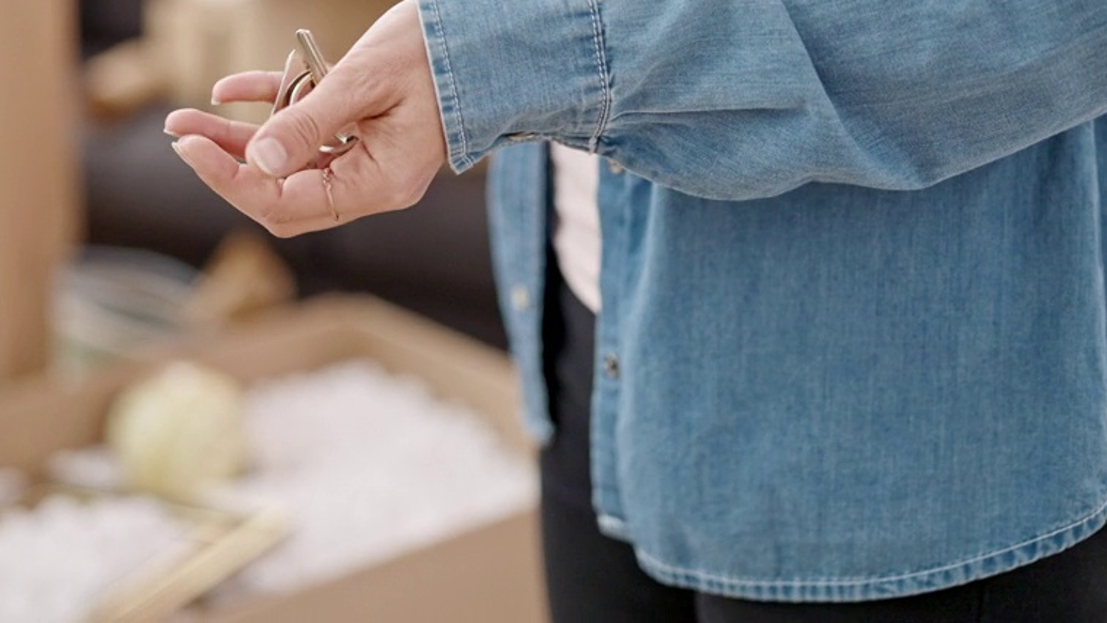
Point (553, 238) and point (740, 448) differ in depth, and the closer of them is point (740, 448).
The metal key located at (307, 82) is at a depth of 0.932 m.
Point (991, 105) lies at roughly 0.904 m from the camera.
